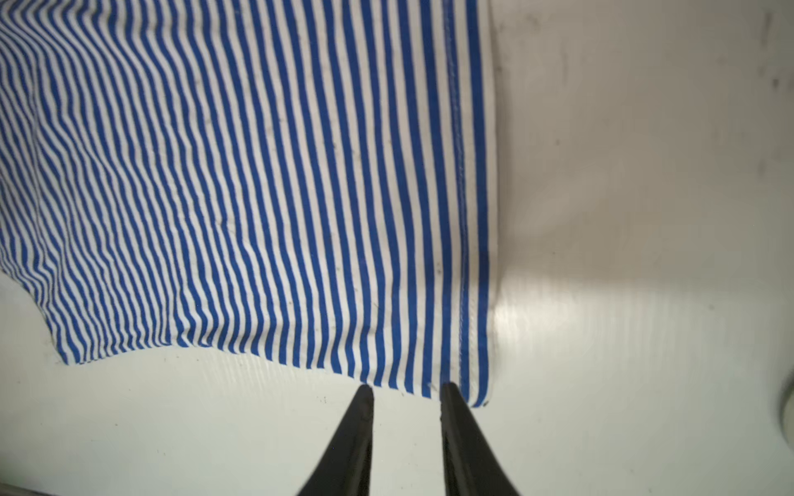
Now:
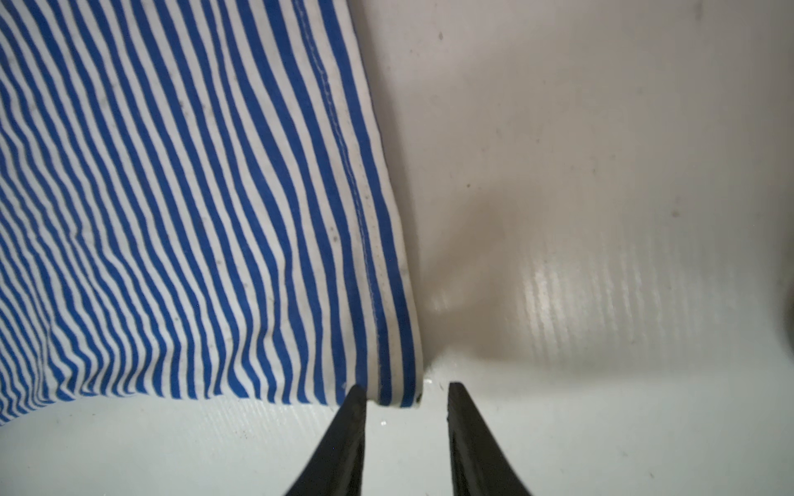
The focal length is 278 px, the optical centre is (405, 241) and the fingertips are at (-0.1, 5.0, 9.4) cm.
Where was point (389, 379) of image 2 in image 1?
[467, 387]
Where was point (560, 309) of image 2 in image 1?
[602, 356]
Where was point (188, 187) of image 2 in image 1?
[325, 207]
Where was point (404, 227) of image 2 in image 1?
[496, 274]
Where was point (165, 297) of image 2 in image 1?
[285, 285]
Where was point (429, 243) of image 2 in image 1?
[511, 288]
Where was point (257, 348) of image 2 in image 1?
[360, 340]
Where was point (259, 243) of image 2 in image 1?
[375, 262]
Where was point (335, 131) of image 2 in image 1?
[460, 195]
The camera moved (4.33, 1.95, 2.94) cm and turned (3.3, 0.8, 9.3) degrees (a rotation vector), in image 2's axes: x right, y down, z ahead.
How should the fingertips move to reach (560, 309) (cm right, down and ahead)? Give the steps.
Same point in image 1: (602, 356)
Lens distortion: small
Without the rotation = (602, 356) rotated by (-3.3, -0.8, -9.3) degrees = (618, 340)
Disparity in x = 618 - 560 = 58 px
Pixels from centre = 618 - 405 = 213 px
Depth = (focal length * move right - pixels from centre * move ahead) / disparity = (278 * 4.33 - 213 * 2.94) / 58 = (1203.74 - 626.22) / 58 = 577.52 / 58 = 10.0 cm
Right of the camera = (x - centre x) * depth / focal length = (560 - 405) * 10.0 / 278 = 5.6 cm
Down from the camera = (y - centre y) * depth / focal length = (309 - 241) * 10.0 / 278 = 2.4 cm
Offset = (right, down, depth) - fingertips = (5.6, 2.4, 10.0) - (-0.1, 5.0, 9.4) = (5.7, -2.6, 0.6) cm
If I closed now, would that point be between the fingertips? no
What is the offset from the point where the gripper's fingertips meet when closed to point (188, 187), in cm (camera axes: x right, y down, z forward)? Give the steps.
Same point in image 1: (325, 207)
Lens distortion: small
Without the rotation = (325, 207) rotated by (-3.3, -0.8, -9.3) degrees = (318, 237)
Disparity in x = 318 - 188 = 130 px
Pixels from centre = 318 - 405 = -87 px
Depth = (focal length * move right - pixels from centre * move ahead) / disparity = (278 * 4.33 - (-87) * 2.94) / 130 = (1203.74 - (-255.78)) / 130 = 1459.52 / 130 = 11.2 cm
Right of the camera = (x - centre x) * depth / focal length = (188 - 405) * 11.2 / 278 = -8.7 cm
Down from the camera = (y - centre y) * depth / focal length = (187 - 241) * 11.2 / 278 = -2.2 cm
Offset = (right, down, depth) - fingertips = (-8.7, -2.2, 11.2) - (-0.1, 5.0, 9.4) = (-8.6, -7.2, 1.8) cm
If I closed now, would that point be between the fingertips? no
